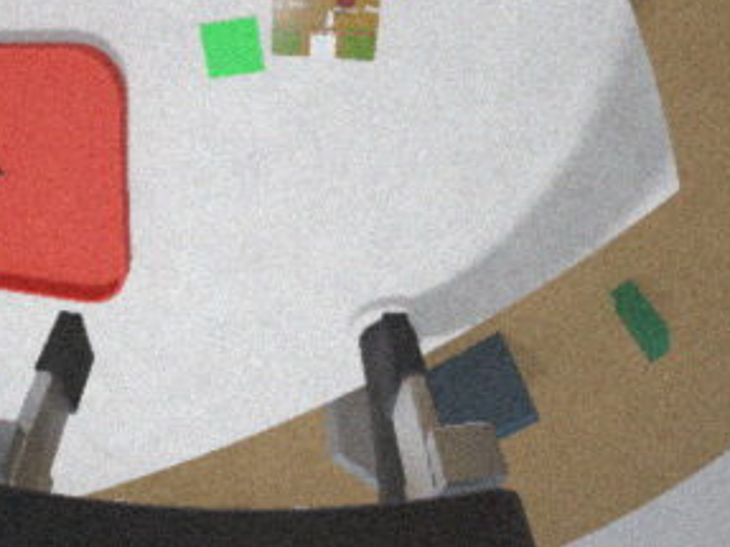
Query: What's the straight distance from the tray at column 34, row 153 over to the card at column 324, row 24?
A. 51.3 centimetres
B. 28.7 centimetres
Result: B
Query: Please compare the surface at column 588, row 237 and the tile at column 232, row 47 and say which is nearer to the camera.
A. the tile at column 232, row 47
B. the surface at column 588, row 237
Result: A
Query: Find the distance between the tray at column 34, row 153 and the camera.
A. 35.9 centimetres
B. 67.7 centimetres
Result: A
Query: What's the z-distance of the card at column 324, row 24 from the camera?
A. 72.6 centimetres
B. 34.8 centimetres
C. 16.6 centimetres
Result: B
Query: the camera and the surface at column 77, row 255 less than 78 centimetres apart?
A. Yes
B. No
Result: A
